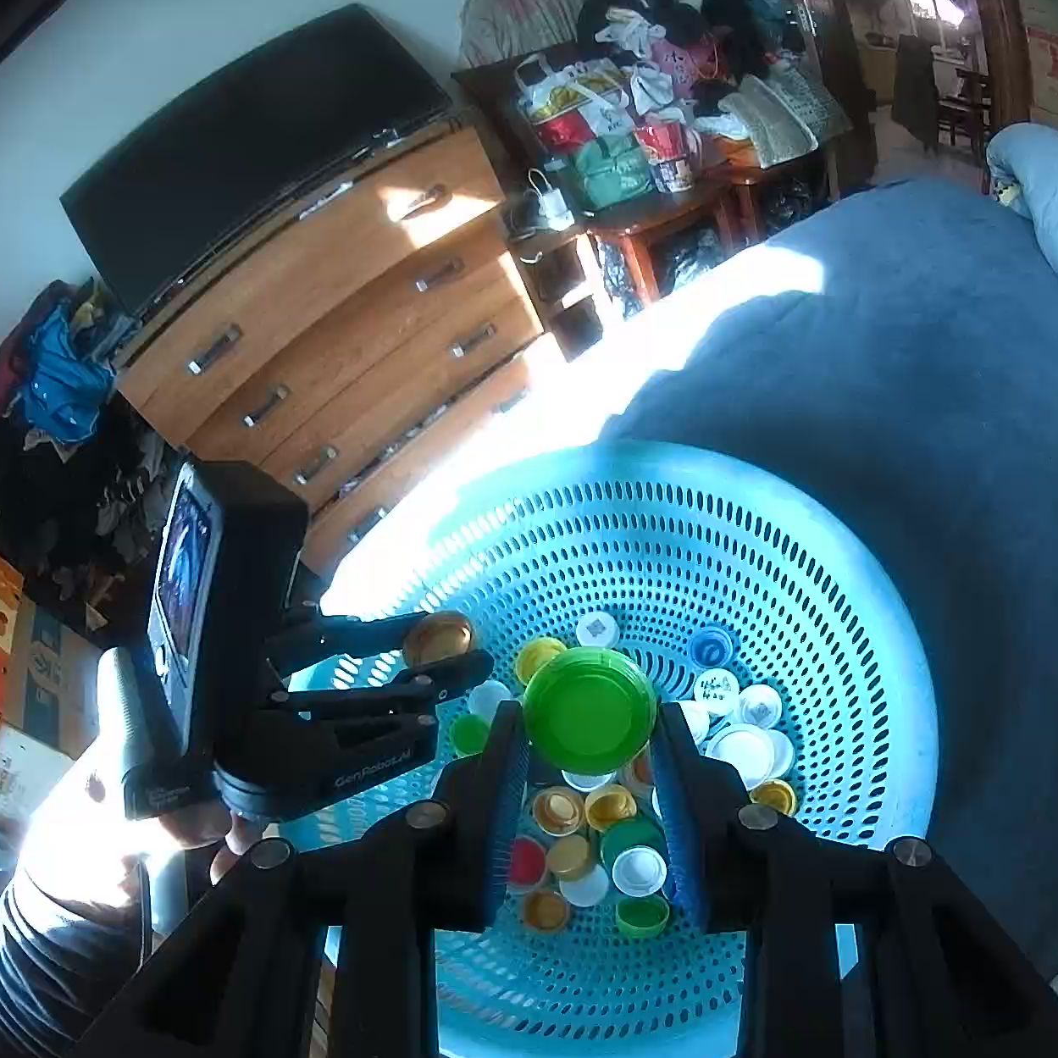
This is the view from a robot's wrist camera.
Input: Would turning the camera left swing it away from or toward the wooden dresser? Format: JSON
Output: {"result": "toward"}
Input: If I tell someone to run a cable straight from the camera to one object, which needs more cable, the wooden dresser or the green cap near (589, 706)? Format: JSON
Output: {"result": "the wooden dresser"}
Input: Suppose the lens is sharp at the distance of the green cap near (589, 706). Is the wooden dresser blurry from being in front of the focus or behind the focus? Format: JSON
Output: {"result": "behind the focus"}
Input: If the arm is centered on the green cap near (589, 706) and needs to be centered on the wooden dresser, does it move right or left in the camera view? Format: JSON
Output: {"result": "left"}
